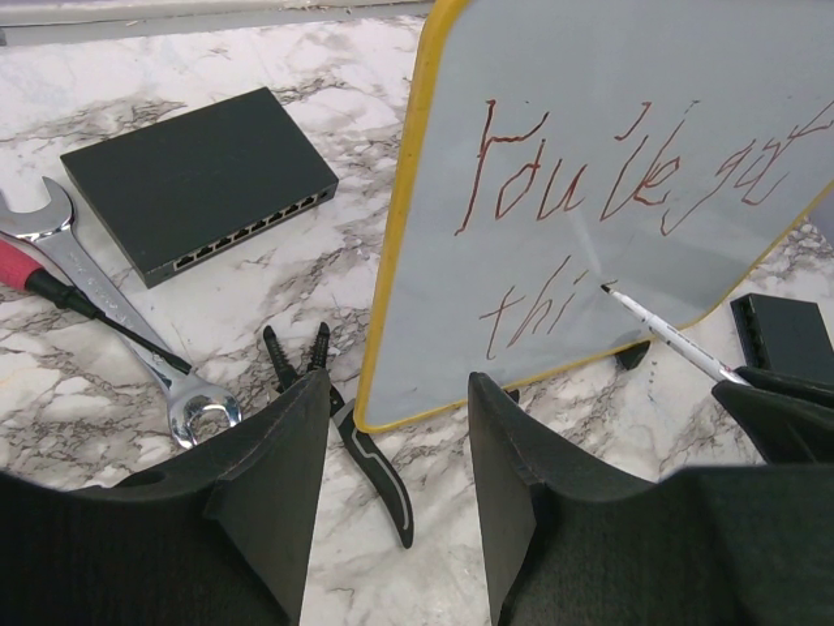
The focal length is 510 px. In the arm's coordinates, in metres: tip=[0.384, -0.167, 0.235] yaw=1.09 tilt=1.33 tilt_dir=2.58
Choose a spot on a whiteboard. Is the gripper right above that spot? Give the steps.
Whiteboard: pixel (639, 144)
Going straight down, the gripper lands at: (304, 480)
Gap right in the image ≈ 0.098 m
Gap up in the image ≈ 0.110 m
Image right, in the arm's axes = (cos(yaw), sin(yaw)) = (cos(1.09), sin(1.09)) = (0.462, 0.887)
Image up, in the arm's axes = (-sin(yaw), cos(yaw)) = (-0.887, 0.462)
Move = gap right × image right + gap up × image up = 0.098 × (0.462, 0.887) + 0.110 × (-0.887, 0.462) = (-0.052, 0.138) m
Target = tip + move = (0.384, -0.167) + (-0.052, 0.138) = (0.332, -0.029) m
Distance to move = √((-0.052)² + 0.138²) = 0.147 m
Lined up (within 0.02 m)? 0.147 ≥ 0.02, so no
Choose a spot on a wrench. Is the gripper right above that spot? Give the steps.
Wrench: pixel (44, 228)
Going straight down, the gripper lands at: (304, 480)
Gap right in the image ≈ -0.185 m
Gap up in the image ≈ 0.146 m
Image right, in the arm's axes = (cos(yaw), sin(yaw)) = (cos(1.09), sin(1.09)) = (0.462, 0.887)
Image up, in the arm's axes = (-sin(yaw), cos(yaw)) = (-0.887, 0.462)
Move = gap right × image right + gap up × image up = -0.185 × (0.462, 0.887) + 0.146 × (-0.887, 0.462) = (-0.215, -0.097) m
Target = tip + move = (0.384, -0.167) + (-0.215, -0.097) = (0.169, -0.264) m
Distance to move = √((-0.215)² + (-0.097)²) = 0.236 m
Lined up (within 0.02 m)? 0.236 ≥ 0.02, so no
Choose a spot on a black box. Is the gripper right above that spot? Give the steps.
Black box: pixel (180, 188)
Going straight down, the gripper lands at: (304, 480)
Gap right in the image ≈ -0.108 m
Gap up in the image ≈ 0.186 m
Image right, in the arm's axes = (cos(yaw), sin(yaw)) = (cos(1.09), sin(1.09)) = (0.462, 0.887)
Image up, in the arm's axes = (-sin(yaw), cos(yaw)) = (-0.887, 0.462)
Move = gap right × image right + gap up × image up = -0.108 × (0.462, 0.887) + 0.186 × (-0.887, 0.462) = (-0.215, -0.010) m
Target = tip + move = (0.384, -0.167) + (-0.215, -0.010) = (0.169, -0.177) m
Distance to move = √((-0.215)² + (-0.010)²) = 0.215 m
Lined up (within 0.02 m)? 0.215 ≥ 0.02, so no
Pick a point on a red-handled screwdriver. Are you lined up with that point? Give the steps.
Red-handled screwdriver: pixel (21, 273)
Going straight down, the gripper lands at: (304, 480)
Gap right in the image ≈ -0.184 m
Gap up in the image ≈ 0.108 m
Image right, in the arm's axes = (cos(yaw), sin(yaw)) = (cos(1.09), sin(1.09)) = (0.462, 0.887)
Image up, in the arm's axes = (-sin(yaw), cos(yaw)) = (-0.887, 0.462)
Move = gap right × image right + gap up × image up = -0.184 × (0.462, 0.887) + 0.108 × (-0.887, 0.462) = (-0.181, -0.113) m
Target = tip + move = (0.384, -0.167) + (-0.181, -0.113) = (0.203, -0.280) m
Distance to move = √((-0.181)² + (-0.113)²) = 0.213 m
Lined up (within 0.02 m)? 0.213 ≥ 0.02, so no
